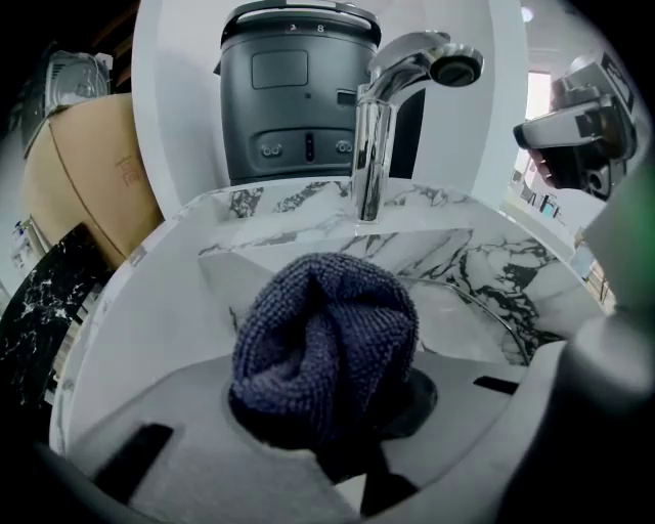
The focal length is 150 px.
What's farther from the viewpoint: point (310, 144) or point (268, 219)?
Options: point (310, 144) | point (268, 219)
point (310, 144)
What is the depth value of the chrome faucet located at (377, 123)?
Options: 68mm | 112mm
112mm
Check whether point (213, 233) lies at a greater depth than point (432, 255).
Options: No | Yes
No
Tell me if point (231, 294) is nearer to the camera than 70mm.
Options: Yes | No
No
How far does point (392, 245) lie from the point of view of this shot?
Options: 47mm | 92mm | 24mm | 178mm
178mm
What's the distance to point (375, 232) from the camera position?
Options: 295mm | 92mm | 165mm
165mm
